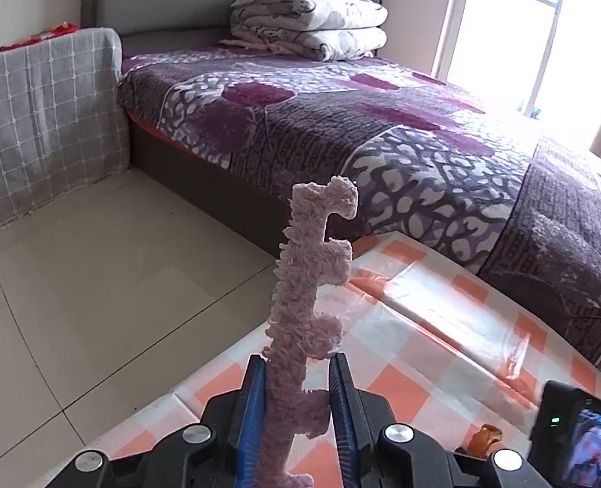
- Roughly how far is the point at (58, 254) from the checked tablecloth at pixel (421, 325) in the actual scene?
- 874 millimetres
- Give the depth of the point at (462, 8) relative to the camera.
- 1927 millimetres
- camera to the pink foam strip at pixel (299, 354) distance pls
- 112 millimetres
- Determine whether the checked tablecloth at pixel (421, 325) is positioned at a distance of less than 800 millimetres from the camera. Answer yes or no.
- yes
- Would you say the point at (175, 279) or the point at (545, 469) is farther from the camera?
- the point at (175, 279)
- Estimate the distance from the camera to the point at (7, 425).
- 419 millimetres
